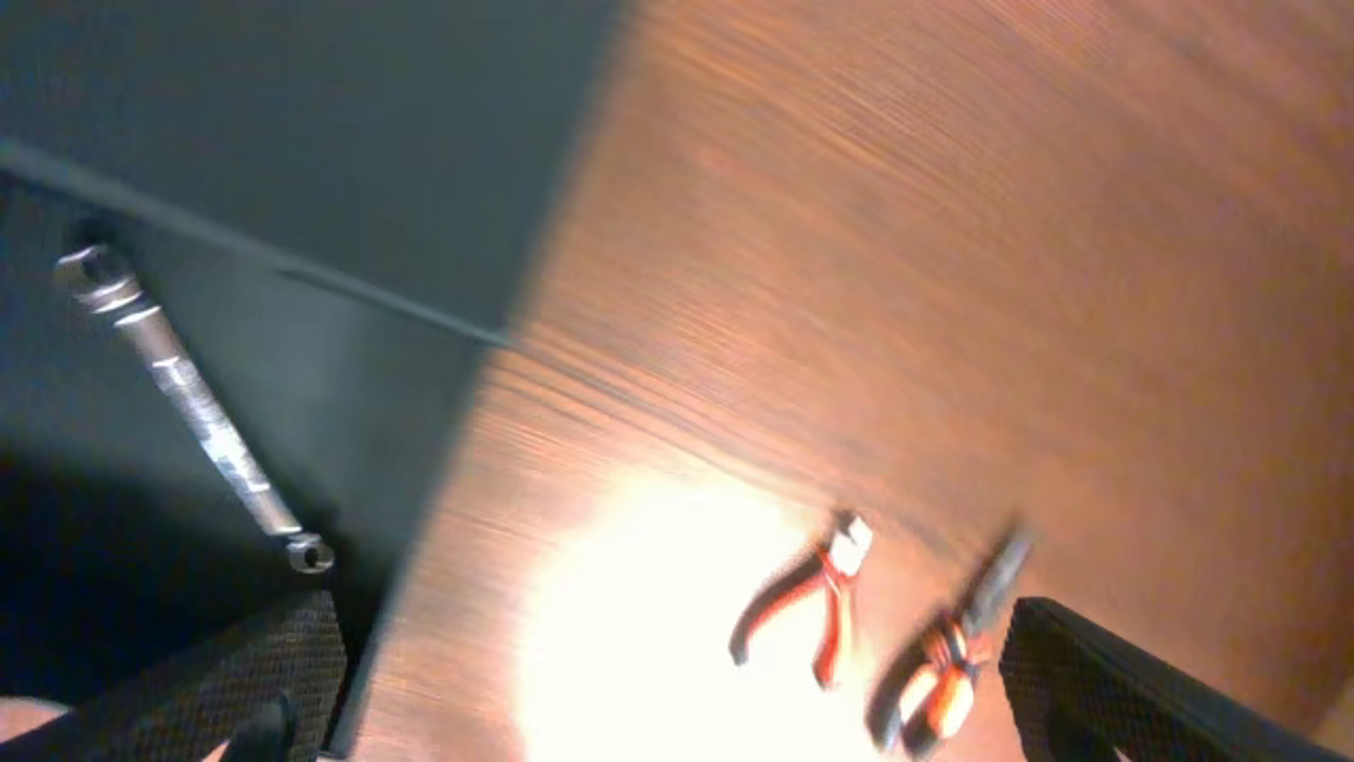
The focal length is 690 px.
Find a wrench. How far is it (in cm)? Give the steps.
Position in the image: (96, 276)
Edge pixels: (75, 251), (331, 561)
Size in pixels = √((331 - 75)² + (561 - 251)²) = 402 px
True size ≈ 16.8 cm
Depth = focal length · true size / size in pixels = 690 · 16.8 / 402 = 28.8 cm
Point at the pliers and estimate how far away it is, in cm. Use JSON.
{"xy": [826, 572], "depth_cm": 40.3}
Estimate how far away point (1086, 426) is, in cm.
42.7
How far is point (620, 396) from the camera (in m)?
0.35
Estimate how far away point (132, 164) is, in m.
0.21
